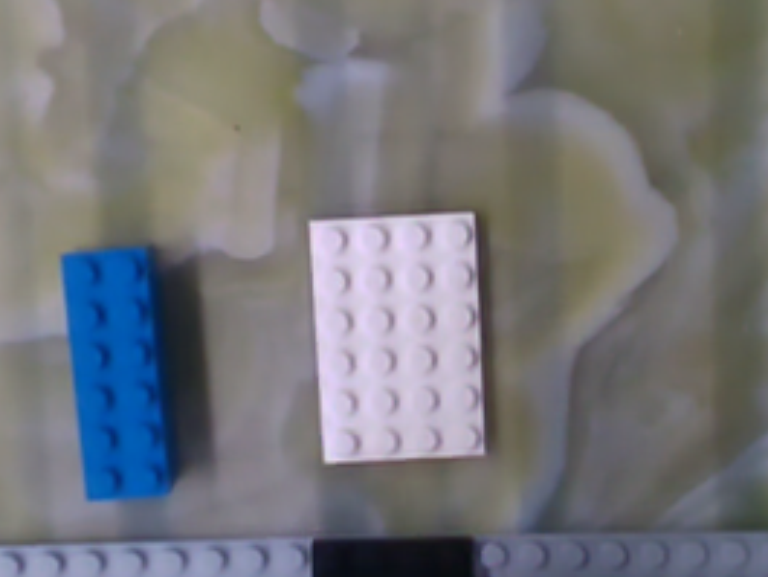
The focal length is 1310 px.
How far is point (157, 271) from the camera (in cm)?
25.3
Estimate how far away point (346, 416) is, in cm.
25.6
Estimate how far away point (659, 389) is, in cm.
26.0
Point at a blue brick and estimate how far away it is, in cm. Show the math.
Position in the image: (111, 291)
Edges: (107, 249), (133, 497)
Span in pixels = √((133 - 107)² + (497 - 249)²) = 249 px
Real span ≈ 4.7 cm
Distance from the camera = focal length × real span / span in pixels = 1310 × 4.7 / 249 = 24.7 cm
